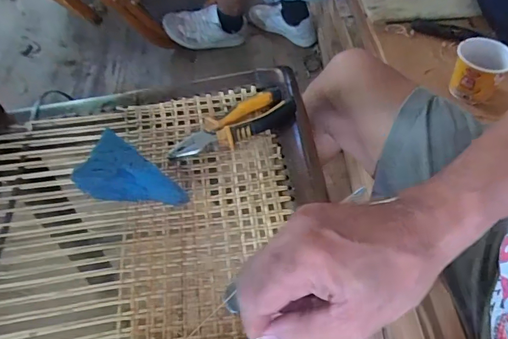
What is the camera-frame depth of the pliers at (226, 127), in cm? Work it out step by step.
Edge pixels: (167, 156), (294, 101)
True size across the line of sight ≈ 16.6 cm
Apparent size = √((294 - 167)² + (156 - 101)²) = 138 px
Focal length ≈ 410 px
Distance = focal length × true size / apparent size = 410 × 16.6 / 138 = 49.3 cm
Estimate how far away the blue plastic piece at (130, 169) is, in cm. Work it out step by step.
Edge pixels: (101, 135), (187, 202)
True size across the line of sight ≈ 11.2 cm
Apparent size = √((187 - 101)² + (202 - 135)²) = 109 px
Distance = focal length × true size / apparent size = 410 × 11.2 / 109 = 42.1 cm
